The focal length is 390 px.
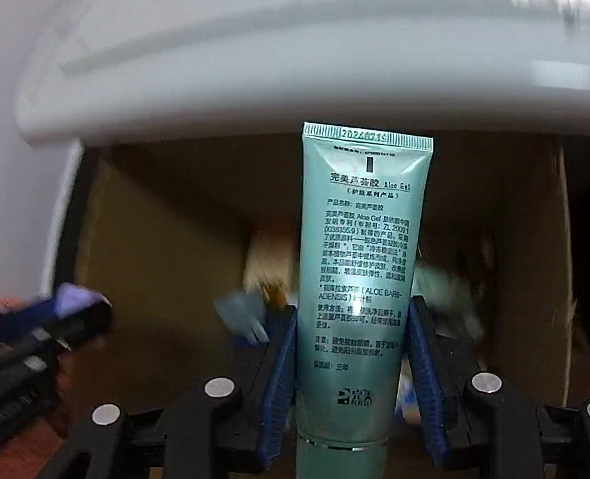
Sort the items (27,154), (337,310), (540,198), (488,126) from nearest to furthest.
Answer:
(337,310)
(488,126)
(540,198)
(27,154)

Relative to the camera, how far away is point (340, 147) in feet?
0.34

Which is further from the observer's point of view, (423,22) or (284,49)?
(284,49)

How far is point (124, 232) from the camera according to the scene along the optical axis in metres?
0.34

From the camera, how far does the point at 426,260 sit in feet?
1.47

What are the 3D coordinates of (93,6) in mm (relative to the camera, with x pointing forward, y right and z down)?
(315, -228, -239)

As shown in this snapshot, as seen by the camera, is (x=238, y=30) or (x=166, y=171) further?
(x=166, y=171)

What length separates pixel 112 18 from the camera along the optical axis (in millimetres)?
288

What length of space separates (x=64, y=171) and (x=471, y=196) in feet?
2.29

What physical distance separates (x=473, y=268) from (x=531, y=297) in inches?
7.50

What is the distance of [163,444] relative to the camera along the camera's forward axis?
69 mm

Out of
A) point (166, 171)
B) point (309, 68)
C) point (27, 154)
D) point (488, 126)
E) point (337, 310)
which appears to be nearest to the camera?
point (337, 310)

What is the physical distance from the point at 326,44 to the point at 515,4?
0.11 meters

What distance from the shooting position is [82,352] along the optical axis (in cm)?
28.8

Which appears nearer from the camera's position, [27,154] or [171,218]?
[171,218]

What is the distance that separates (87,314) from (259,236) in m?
0.39

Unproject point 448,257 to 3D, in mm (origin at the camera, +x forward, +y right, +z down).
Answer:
(437, 183, 23)

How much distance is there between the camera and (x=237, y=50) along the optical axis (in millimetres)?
214

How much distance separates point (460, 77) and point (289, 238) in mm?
390

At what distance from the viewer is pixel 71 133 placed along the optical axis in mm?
258

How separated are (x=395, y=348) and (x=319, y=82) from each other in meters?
0.14

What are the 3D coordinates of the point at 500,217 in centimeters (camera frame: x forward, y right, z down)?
(35.4, 20.8, -2.1)

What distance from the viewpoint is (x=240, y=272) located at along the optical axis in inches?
21.14
